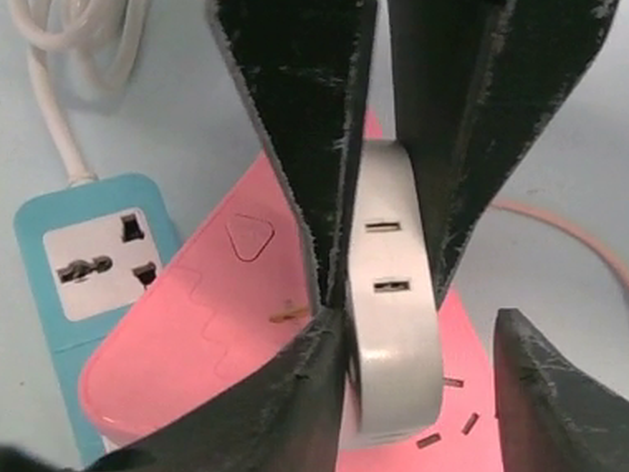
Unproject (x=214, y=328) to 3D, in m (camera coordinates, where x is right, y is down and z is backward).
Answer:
(-0.029, 0.028, -0.219)

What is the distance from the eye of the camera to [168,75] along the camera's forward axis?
0.32 meters

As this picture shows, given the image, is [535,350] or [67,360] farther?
[67,360]

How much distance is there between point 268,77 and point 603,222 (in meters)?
0.18

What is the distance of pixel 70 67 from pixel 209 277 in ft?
0.53

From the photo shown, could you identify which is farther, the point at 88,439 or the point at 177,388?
the point at 88,439

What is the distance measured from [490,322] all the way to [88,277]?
139 mm

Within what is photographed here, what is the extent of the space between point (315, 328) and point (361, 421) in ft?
0.08

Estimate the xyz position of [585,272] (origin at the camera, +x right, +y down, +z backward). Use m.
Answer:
(0.097, 0.013, -0.244)

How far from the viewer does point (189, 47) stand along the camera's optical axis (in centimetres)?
31.9

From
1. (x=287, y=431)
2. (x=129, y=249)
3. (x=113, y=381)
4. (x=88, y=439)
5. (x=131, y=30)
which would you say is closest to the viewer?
(x=287, y=431)

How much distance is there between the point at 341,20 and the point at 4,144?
0.27 m

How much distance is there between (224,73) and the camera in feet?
1.02

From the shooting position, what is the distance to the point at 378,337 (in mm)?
135

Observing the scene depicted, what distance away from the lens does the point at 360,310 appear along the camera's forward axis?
0.448 ft

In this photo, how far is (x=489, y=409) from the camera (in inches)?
8.46

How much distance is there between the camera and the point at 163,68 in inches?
12.58

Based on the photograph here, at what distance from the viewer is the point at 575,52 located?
0.11 m

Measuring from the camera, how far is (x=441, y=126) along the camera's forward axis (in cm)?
13.0

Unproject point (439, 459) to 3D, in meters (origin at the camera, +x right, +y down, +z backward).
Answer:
(0.038, 0.067, -0.210)

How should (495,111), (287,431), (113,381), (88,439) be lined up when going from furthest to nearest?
1. (88,439)
2. (113,381)
3. (495,111)
4. (287,431)

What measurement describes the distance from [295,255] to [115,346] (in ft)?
0.19

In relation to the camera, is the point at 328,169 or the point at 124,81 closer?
the point at 328,169
